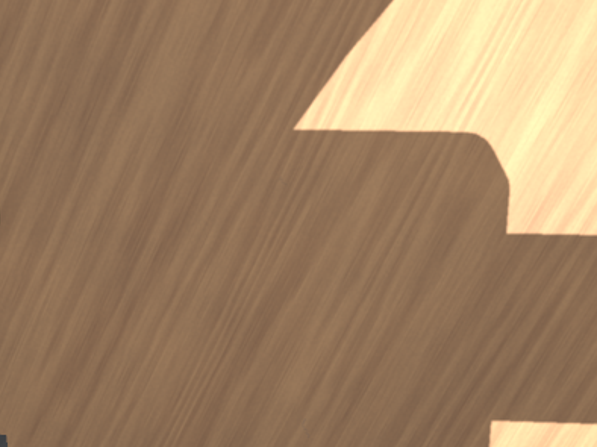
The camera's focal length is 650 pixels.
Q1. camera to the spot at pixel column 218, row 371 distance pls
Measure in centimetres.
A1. 14.4 cm

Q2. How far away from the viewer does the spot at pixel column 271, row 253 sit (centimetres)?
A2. 13.8 cm

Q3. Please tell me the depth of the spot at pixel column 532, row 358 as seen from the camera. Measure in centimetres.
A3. 14.7 cm

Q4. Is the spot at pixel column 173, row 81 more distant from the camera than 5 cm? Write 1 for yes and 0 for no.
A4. 1

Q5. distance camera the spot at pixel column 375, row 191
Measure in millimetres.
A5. 136 mm

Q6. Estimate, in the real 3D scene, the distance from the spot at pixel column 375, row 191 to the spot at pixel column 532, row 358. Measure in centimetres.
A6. 5.0 cm

